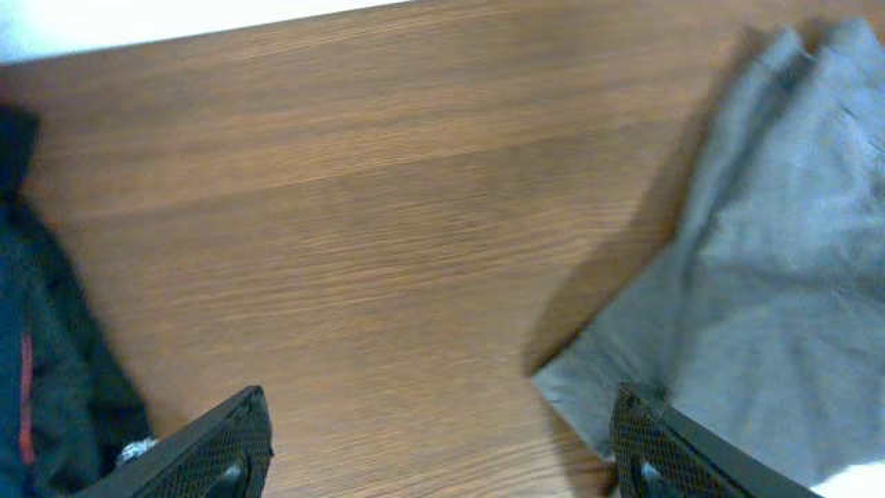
Query: By how much, and which way, is the grey cloth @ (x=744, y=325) off to the side of the gripper (inches)? Tell me briefly.
Result: Roughly 8.0 inches to the right for the grey cloth.
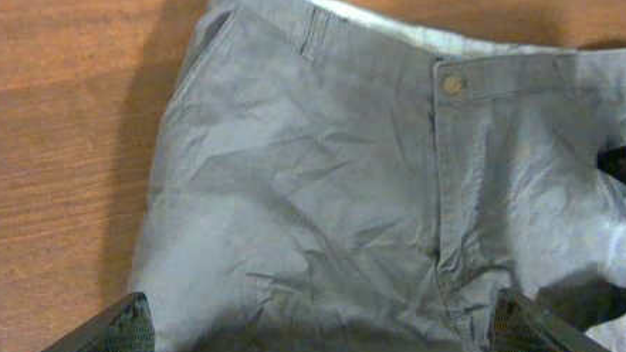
Query: By how much, and which way, is the grey cloth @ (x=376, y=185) off to the side of the gripper (inches)? Tell me briefly.
Result: Roughly 1.6 inches to the right for the grey cloth.
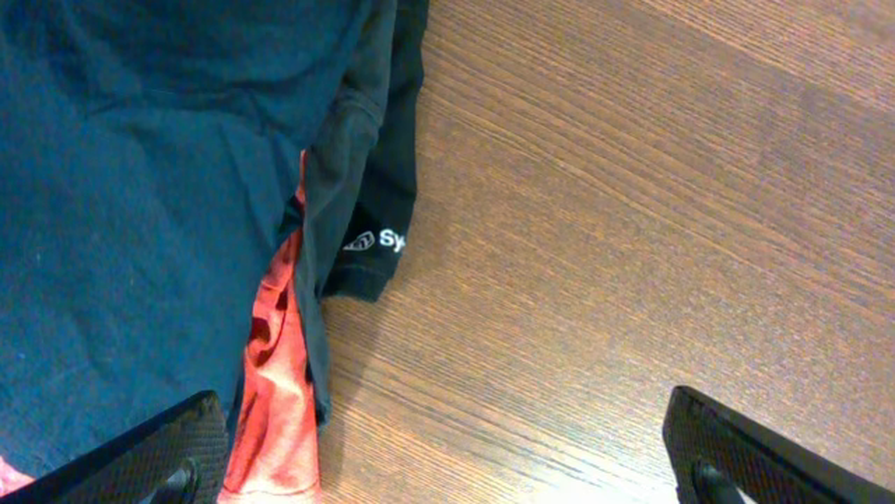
Query: By how much, and which way, is the dark navy garment @ (x=165, y=95) off to the side of the gripper (inches)? Reply in plain English.
Result: Roughly 4.9 inches to the left for the dark navy garment @ (x=165, y=95).
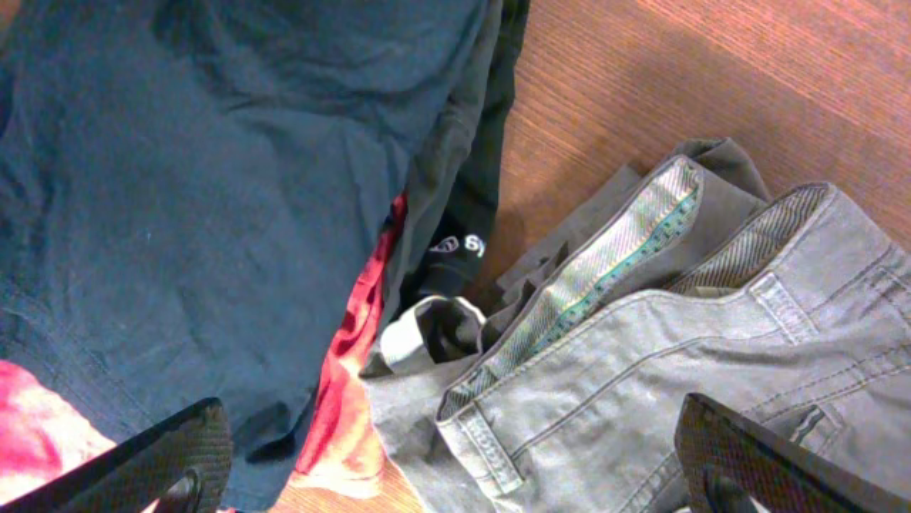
Query: By how much, and which way, is the grey cloth @ (x=605, y=460) off to the side of the gripper (inches)? Tell me briefly.
Result: Roughly 3.4 inches to the right for the grey cloth @ (x=605, y=460).
